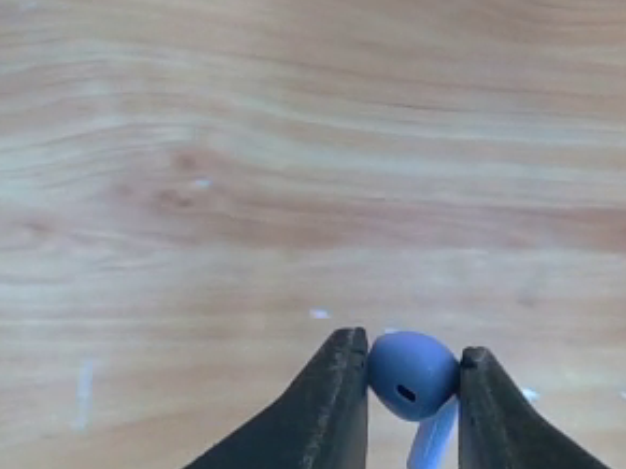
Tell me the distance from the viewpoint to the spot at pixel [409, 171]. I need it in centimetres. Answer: Approximately 24.5 cm.
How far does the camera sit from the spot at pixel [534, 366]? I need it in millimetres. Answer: I'd say 260 mm.
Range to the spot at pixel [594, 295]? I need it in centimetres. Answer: I'd say 25.8 cm.
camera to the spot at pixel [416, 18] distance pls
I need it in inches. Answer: Somewhere near 9.4 in.
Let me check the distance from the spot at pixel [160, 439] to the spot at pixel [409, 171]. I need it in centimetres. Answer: That's roughly 10.7 cm.
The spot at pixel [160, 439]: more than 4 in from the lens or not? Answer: Yes.
